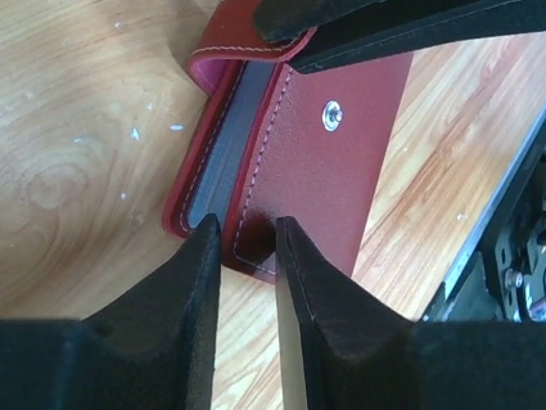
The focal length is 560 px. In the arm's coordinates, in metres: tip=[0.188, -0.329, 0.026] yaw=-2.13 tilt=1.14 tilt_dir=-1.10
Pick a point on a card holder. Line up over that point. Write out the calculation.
Card holder: at (284, 154)
Where the gripper would land: (252, 226)
Offset right in the picture: about 0.006 m
Offset up in the picture: about 0.019 m
Picture right, in the arm's axes = (cos(yaw), sin(yaw)) = (cos(-2.13), sin(-2.13)) = (-0.531, -0.848)
Picture up, in the arm's axes = (-sin(yaw), cos(yaw)) = (0.848, -0.531)
Move = offset right * picture right + offset up * picture up = 0.006 * (-0.531, -0.848) + 0.019 * (0.848, -0.531) = (0.013, -0.015) m
New position = tip + move = (0.188, -0.329) + (0.013, -0.015) = (0.201, -0.344) m
Length of the move = sqrt(0.013^2 + (-0.015)^2) = 0.01985 m
Lined up before the move (within 0.02 m)? 0.01985 < 0.02, so yes
